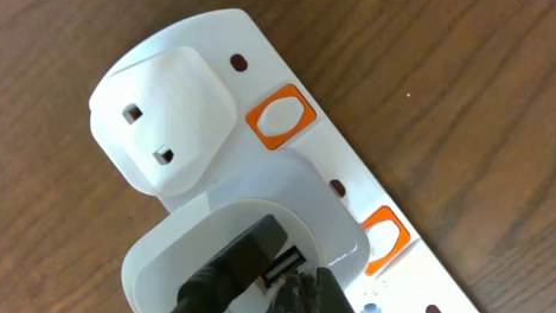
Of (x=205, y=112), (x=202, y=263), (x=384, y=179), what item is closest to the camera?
(x=202, y=263)

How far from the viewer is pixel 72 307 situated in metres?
0.172

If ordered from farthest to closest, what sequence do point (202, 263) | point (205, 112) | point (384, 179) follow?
point (384, 179) > point (205, 112) > point (202, 263)

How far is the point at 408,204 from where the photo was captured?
0.151 metres

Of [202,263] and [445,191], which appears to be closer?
[202,263]

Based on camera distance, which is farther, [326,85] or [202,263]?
[326,85]

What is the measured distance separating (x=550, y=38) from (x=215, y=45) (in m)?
0.126

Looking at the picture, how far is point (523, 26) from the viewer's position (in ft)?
0.471

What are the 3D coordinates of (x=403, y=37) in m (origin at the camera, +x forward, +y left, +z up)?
(0.149, -0.049, 0.047)

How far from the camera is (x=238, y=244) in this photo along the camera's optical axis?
76 mm

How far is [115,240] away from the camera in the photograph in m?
0.168

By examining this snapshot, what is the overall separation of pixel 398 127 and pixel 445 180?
2.8 cm

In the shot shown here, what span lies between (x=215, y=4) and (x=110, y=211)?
0.322 feet

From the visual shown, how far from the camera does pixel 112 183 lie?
168 mm

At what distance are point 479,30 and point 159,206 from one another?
0.484ft

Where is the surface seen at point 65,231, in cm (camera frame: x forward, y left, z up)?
(17.1, 9.3, -3.3)

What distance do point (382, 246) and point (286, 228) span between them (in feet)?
0.159

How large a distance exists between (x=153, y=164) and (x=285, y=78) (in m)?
0.055

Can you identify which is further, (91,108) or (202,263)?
(91,108)

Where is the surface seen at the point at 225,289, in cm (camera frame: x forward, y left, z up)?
(6.7, 0.9, -2.3)

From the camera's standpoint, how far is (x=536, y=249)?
146mm

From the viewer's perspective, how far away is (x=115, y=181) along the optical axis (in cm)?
16.8

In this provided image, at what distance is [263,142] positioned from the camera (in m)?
0.132
